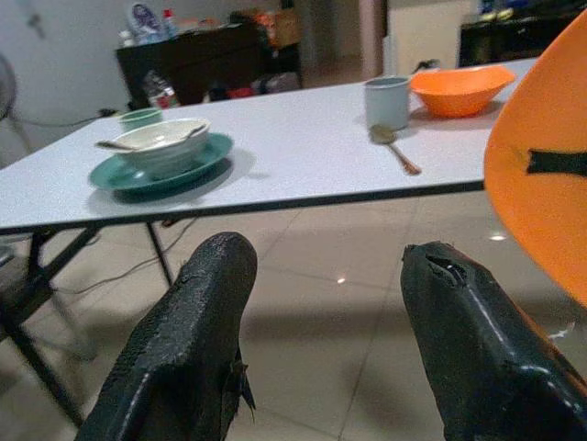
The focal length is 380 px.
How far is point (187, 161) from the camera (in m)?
0.562
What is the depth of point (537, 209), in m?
0.259
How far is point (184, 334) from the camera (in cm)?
6.1
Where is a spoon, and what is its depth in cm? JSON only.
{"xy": [382, 135], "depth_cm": 60.1}
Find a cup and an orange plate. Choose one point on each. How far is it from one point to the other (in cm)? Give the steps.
Cup: at (386, 92), depth ≈ 60.8 cm
Orange plate: at (541, 207), depth ≈ 25.8 cm
Gap in the image plane ≈ 20.1 cm
Depth gap = 60.8 - 25.8 = 35.0 cm
Total distance = √(gap in the image plane² + depth gap²) = √(20.1² + 35.0²) = 40.4 cm
